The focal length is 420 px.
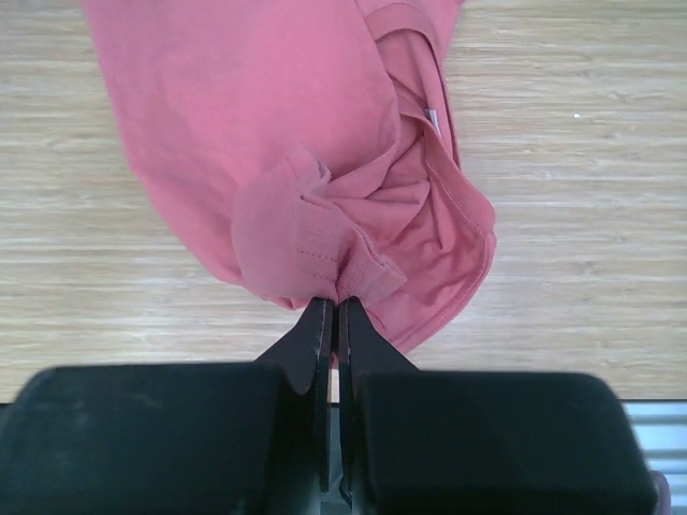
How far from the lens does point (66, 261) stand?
0.344 meters

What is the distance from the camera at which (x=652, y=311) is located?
1.151 ft

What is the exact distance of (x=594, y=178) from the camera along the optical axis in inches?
13.62

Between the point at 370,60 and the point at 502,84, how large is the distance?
11.9 centimetres

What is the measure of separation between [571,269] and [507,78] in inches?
6.57

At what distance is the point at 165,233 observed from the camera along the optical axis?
344 millimetres

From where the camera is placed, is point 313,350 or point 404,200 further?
point 404,200

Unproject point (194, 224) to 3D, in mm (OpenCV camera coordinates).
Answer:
(-115, -25, 320)

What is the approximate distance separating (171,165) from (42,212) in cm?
12.1

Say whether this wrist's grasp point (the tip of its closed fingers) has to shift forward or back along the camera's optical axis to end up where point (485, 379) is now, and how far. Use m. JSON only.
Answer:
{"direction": "back", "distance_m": 0.115}

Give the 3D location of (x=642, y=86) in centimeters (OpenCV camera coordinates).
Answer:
(24.6, -14.1, 34.4)

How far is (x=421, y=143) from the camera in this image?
1.072ft

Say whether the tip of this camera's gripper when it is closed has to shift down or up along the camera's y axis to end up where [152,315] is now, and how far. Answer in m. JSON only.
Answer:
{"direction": "down", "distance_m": 0.031}

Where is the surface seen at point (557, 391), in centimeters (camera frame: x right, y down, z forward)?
(1.7, 1.1, 3.4)

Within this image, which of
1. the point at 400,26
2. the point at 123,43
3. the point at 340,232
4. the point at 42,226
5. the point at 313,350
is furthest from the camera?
the point at 42,226

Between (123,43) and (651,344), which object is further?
(651,344)

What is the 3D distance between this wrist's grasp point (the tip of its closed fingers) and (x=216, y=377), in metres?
0.115

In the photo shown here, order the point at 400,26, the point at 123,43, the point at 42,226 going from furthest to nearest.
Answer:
the point at 42,226
the point at 123,43
the point at 400,26

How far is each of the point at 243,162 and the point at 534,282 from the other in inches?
10.06

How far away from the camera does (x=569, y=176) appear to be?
13.61 inches

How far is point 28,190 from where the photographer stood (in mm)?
341

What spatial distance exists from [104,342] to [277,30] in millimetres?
285

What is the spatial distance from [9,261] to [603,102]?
0.508m

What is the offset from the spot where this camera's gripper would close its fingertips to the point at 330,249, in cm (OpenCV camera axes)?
(-0.3, -2.1, 0.3)

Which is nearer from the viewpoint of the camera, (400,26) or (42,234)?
(400,26)

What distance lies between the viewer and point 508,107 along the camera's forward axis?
343 millimetres

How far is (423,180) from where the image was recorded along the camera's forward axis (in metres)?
0.332
